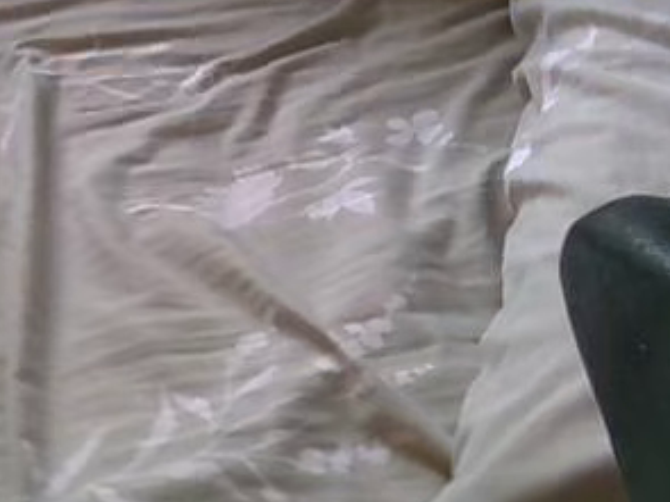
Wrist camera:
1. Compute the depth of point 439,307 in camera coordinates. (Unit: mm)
515mm.
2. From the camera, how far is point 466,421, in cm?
41.1cm.
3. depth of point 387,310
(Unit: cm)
51.1cm.
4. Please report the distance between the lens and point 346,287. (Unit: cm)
52.6cm.
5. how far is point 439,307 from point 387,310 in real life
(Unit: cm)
2.8cm.
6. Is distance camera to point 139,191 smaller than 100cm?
Yes.
